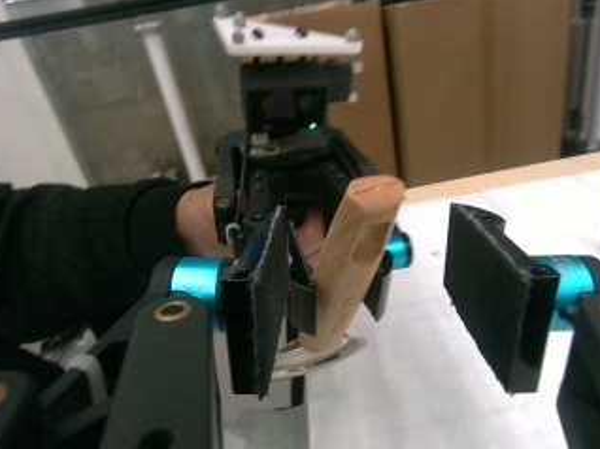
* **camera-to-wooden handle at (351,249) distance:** 0.116 m
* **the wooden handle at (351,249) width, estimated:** 0.017 m
